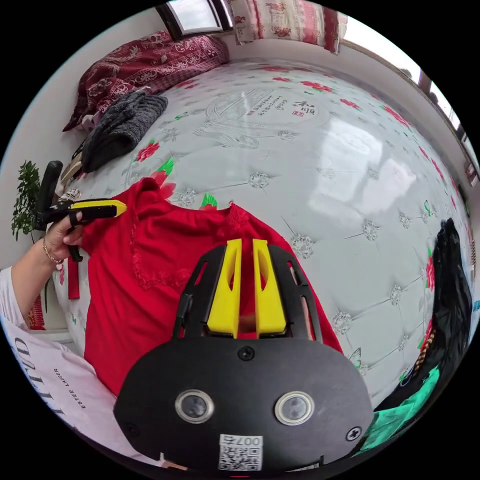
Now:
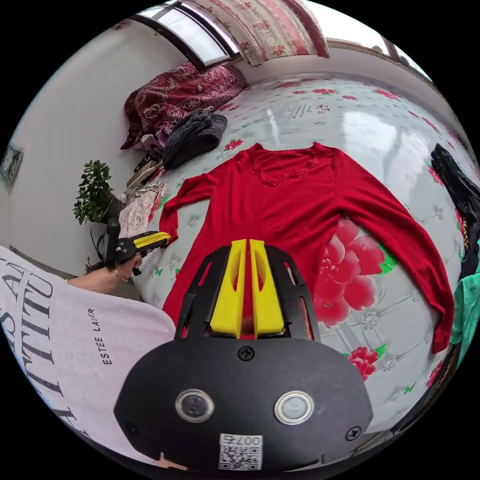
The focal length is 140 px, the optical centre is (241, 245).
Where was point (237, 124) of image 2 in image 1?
[173, 113]
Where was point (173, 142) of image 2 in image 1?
[88, 141]
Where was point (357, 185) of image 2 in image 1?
hidden
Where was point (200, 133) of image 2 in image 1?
[113, 130]
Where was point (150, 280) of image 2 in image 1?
[70, 324]
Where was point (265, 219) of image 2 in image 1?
[138, 332]
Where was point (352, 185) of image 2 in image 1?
hidden
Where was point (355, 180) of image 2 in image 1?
hidden
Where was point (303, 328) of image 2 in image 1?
on the gripper
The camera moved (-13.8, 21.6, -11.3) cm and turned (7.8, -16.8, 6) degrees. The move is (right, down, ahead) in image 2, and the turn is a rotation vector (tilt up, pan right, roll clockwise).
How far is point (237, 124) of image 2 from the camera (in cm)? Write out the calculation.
Same point in image 1: (173, 113)
Lens distortion: too large to triangulate
Depth by eye: about 52.8 cm
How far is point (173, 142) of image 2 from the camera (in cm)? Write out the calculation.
Same point in image 1: (88, 141)
Lens distortion: too large to triangulate
Depth by eye: about 49.2 cm
